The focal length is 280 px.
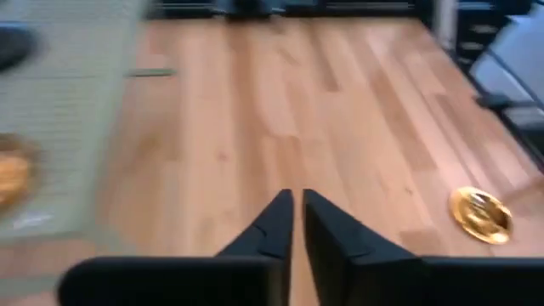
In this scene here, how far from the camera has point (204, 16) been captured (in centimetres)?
54.5

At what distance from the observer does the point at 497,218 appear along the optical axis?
1.080 ft

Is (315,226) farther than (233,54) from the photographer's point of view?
No

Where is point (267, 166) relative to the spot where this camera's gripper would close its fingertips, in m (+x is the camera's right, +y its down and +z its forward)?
(-0.019, -0.006, 0.245)

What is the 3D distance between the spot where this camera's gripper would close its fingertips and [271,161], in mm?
249

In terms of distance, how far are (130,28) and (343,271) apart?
0.59m

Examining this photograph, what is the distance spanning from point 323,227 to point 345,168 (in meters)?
0.29

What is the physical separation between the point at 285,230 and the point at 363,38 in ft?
1.84

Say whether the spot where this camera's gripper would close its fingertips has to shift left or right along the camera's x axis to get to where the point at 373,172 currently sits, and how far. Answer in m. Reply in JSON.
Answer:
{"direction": "right", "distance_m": 0.119}

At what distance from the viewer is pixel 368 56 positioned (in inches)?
19.93

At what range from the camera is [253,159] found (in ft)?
1.18

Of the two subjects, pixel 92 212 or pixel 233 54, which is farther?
pixel 233 54

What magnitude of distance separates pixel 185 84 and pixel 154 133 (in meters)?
0.10

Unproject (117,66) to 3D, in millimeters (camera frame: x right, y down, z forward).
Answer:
(-256, -145, 446)

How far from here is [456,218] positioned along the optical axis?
325 mm

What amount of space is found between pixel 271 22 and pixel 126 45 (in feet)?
0.90

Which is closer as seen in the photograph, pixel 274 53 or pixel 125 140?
pixel 125 140

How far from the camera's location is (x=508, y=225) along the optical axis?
1.064 feet

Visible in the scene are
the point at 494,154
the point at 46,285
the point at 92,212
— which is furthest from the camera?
the point at 494,154

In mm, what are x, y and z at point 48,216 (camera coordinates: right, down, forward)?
(-247, 66, 297)

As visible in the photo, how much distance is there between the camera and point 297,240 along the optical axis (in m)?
0.30

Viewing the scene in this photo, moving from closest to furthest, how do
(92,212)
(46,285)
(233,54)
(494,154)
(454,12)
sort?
(46,285), (92,212), (494,154), (233,54), (454,12)

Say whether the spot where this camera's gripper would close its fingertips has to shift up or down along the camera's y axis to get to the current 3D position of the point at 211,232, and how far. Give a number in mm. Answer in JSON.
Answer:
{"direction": "down", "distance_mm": 65}

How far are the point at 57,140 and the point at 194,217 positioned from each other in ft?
0.71

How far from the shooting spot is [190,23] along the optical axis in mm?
533

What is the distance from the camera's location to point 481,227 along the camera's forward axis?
1.047 feet

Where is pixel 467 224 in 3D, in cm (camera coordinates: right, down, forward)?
(22.6, 8.1, 31.9)
